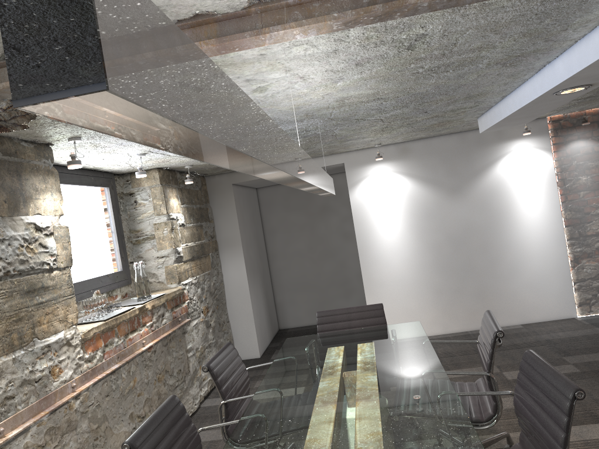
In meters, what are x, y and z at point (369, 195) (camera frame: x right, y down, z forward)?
(0.78, -0.32, 5.72)

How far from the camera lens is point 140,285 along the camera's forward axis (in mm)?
3945

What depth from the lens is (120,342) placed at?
133 inches

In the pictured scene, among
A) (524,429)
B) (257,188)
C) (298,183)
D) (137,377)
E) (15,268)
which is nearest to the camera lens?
(298,183)

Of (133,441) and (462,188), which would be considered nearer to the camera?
(133,441)

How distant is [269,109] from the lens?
2935 mm

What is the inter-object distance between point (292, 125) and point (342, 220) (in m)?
3.68

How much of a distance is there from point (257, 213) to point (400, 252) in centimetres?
223

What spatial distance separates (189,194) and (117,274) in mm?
1294

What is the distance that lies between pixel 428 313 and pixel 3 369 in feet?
14.3

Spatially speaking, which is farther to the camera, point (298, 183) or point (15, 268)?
point (15, 268)

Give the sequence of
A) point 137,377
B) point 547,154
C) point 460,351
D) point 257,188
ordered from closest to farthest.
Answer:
point 137,377
point 460,351
point 547,154
point 257,188

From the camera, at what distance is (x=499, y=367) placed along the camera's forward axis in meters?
4.37

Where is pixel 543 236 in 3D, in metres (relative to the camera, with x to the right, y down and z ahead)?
(2.60, 0.13, 5.52)

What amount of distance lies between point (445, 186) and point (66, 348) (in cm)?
414

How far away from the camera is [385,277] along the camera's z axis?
226 inches

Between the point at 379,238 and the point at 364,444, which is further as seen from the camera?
the point at 379,238

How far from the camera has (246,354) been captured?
5.95 metres

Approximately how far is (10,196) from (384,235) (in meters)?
3.96

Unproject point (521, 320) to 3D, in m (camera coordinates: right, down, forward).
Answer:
(2.39, 1.03, 5.58)

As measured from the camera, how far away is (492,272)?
18.4 ft

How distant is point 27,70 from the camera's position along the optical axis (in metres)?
0.37

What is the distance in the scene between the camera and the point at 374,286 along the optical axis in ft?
18.9
